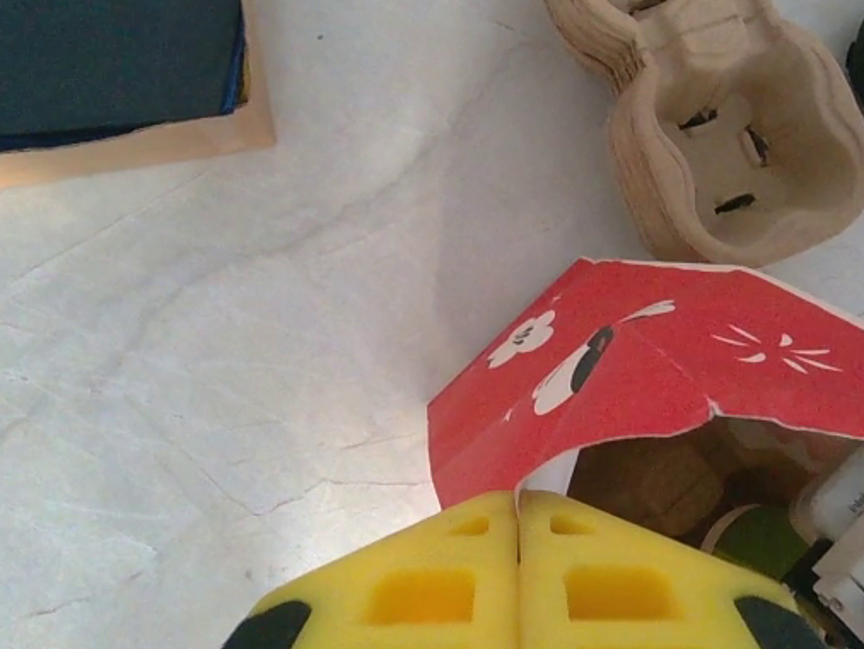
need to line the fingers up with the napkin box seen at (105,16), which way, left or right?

left

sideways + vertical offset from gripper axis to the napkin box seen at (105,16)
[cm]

left by 18.1 centimeters, up by 4.6 centimeters

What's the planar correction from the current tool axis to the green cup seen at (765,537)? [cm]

right by 10.4 centimeters, down by 14.7 centimeters

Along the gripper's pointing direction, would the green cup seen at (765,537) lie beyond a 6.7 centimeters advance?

yes

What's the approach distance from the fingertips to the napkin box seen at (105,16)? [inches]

about 9.7 inches

